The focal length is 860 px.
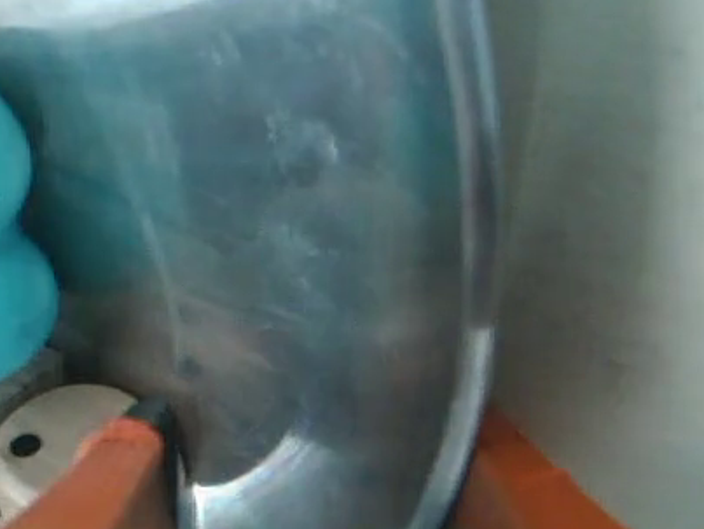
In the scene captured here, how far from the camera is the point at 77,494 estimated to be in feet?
0.289

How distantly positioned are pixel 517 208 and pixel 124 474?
0.056 metres

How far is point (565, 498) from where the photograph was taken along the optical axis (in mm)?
92

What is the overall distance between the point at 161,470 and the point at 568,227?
0.186 feet

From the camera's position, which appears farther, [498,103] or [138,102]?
[138,102]

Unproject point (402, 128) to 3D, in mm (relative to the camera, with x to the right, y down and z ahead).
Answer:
(6, -16, 102)

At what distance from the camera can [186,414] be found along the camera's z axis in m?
0.147

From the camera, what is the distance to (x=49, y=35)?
12.6cm

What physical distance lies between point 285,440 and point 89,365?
0.045 metres

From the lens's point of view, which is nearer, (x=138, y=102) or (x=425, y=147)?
(x=425, y=147)

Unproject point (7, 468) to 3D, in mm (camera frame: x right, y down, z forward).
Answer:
(-57, 34, 142)

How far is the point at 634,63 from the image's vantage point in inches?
3.58

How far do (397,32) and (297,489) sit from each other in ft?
0.246

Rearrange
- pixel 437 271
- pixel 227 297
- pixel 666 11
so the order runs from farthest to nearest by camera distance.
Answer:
1. pixel 227 297
2. pixel 437 271
3. pixel 666 11

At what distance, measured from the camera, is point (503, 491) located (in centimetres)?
9.4

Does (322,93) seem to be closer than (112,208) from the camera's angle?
Yes

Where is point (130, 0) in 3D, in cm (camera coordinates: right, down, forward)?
(-3.0, -3.6, 11.5)

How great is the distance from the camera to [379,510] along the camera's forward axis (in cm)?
12.8

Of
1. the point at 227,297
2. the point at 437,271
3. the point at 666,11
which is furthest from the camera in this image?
the point at 227,297

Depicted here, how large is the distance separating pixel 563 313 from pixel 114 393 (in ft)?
0.272

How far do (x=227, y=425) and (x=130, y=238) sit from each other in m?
0.034

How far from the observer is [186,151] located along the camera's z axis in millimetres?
122

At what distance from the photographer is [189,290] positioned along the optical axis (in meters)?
0.134
